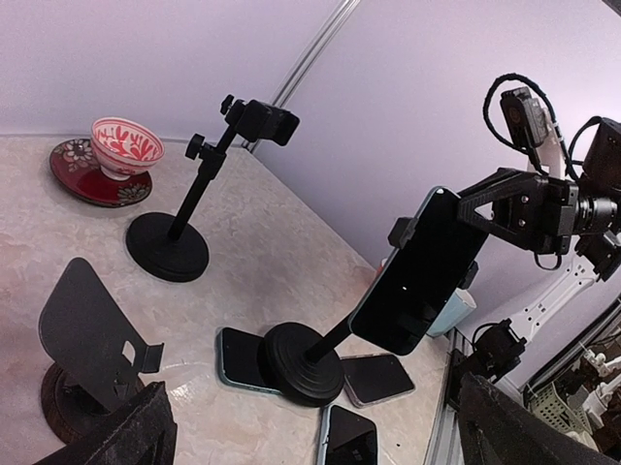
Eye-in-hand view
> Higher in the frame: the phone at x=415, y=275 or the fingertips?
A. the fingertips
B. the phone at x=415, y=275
B
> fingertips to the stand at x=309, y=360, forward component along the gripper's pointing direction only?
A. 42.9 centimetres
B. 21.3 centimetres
B
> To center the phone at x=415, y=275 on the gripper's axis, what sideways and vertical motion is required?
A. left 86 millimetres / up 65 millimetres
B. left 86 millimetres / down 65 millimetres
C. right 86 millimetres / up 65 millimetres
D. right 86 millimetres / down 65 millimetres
D
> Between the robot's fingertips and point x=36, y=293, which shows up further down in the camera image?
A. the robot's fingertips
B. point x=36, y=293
A
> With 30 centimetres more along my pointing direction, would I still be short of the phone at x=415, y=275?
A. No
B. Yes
A
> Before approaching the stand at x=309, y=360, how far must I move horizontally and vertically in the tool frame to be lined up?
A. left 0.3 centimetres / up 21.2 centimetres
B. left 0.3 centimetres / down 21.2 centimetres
B
